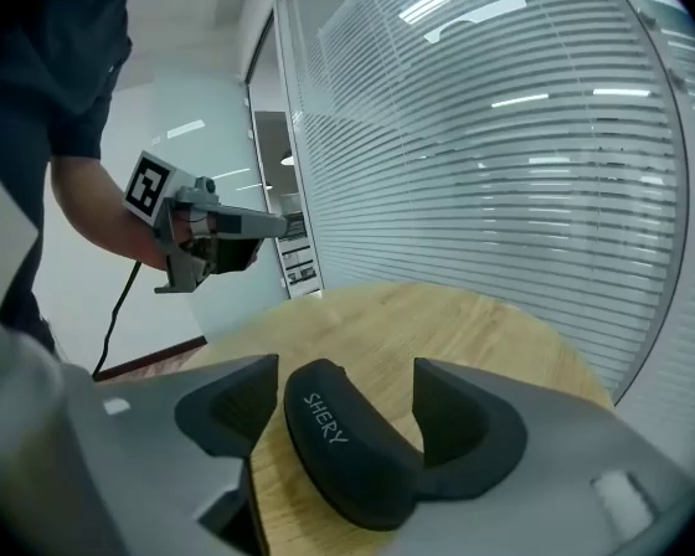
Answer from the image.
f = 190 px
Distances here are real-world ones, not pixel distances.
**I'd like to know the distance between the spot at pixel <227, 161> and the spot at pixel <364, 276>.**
~1.53 m

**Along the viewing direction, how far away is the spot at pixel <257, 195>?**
~1.43 m

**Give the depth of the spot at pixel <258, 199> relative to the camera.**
~1.45 m

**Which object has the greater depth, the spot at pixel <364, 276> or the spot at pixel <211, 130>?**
the spot at pixel <211, 130>

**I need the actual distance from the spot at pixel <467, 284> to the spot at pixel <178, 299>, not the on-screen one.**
~2.25 m

